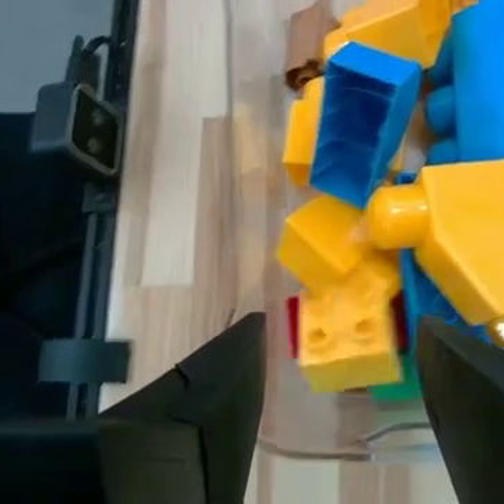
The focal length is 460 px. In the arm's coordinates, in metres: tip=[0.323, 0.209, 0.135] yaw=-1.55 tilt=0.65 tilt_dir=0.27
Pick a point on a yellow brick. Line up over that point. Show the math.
Yellow brick: at (347, 329)
Where the gripper would land: (363, 353)
Offset right in the image: about -0.007 m
Offset up in the image: about 0.011 m
Image right, in the arm's axes = (cos(yaw), sin(yaw)) = (cos(-1.55), sin(-1.55)) = (0.021, -1.000)
Image up, in the arm's axes = (-sin(yaw), cos(yaw)) = (1.000, 0.021)
Move = offset right * image right + offset up * image up = -0.007 * (0.021, -1.000) + 0.011 * (1.000, 0.021) = (0.011, 0.007) m
New position = tip + move = (0.323, 0.209) + (0.011, 0.007) = (0.334, 0.216) m
Length of the move = sqrt(0.011^2 + 0.007^2) = 0.013 m
Lined up before moving (within 0.02 m)? 0.013 < 0.02, so yes
